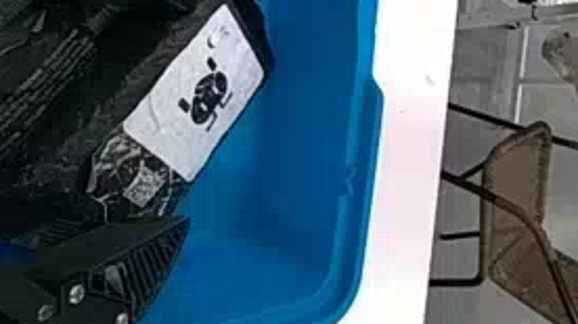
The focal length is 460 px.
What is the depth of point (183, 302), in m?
0.189
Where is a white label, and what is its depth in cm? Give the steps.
Pixel: (181, 120)
Edge pixels: (155, 155), (246, 40)
Size in the image = sqrt((246 - 155)^2 + (155 - 40)^2) = 147 px
Actual size: about 6.4 cm
Distance = focal length * actual size / size in the image = 460 * 6.4 / 147 = 20.0 cm
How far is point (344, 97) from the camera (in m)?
0.230
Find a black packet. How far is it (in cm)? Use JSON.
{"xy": [89, 72], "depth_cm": 16.6}
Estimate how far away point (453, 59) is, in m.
1.860
